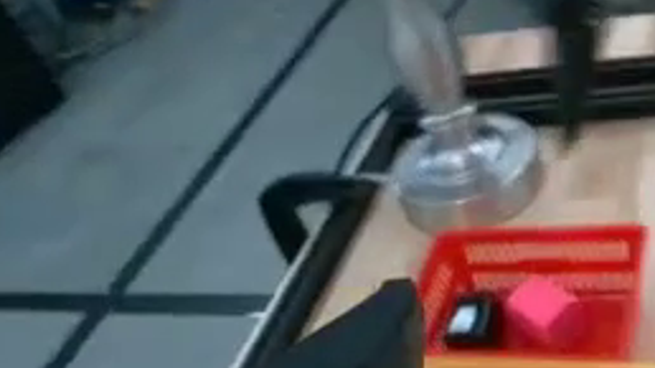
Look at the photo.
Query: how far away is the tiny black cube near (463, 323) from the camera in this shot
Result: around 541 millimetres
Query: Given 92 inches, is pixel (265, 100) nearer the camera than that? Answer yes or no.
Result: no
